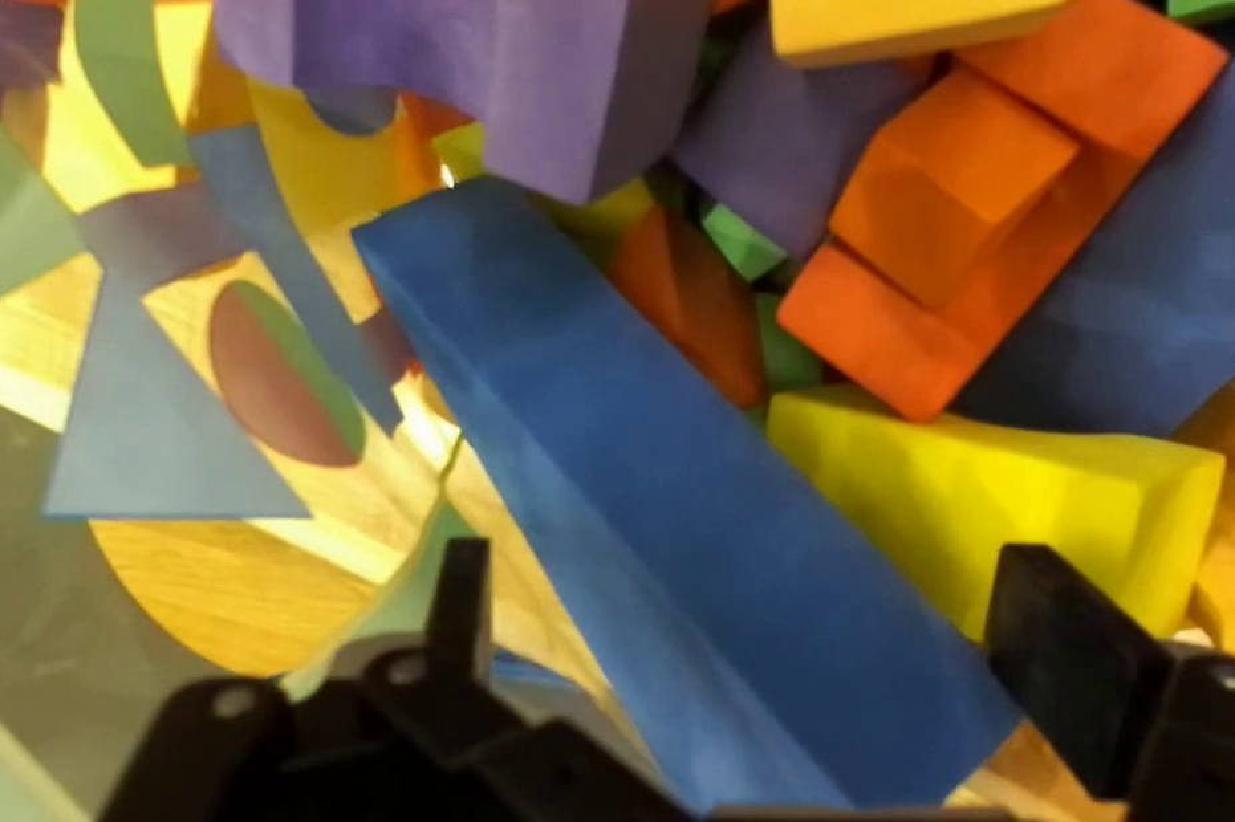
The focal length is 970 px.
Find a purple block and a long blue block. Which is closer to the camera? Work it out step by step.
Purple block: pixel (577, 92), depth ≈ 15.5 cm
Long blue block: pixel (695, 492), depth ≈ 17.6 cm
Depths: 15.5 < 17.6
Closer to the camera: purple block
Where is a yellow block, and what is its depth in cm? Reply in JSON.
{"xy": [1002, 504], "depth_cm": 17.3}
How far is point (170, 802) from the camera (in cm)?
9.2
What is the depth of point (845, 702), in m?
0.156
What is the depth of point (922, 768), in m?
0.151
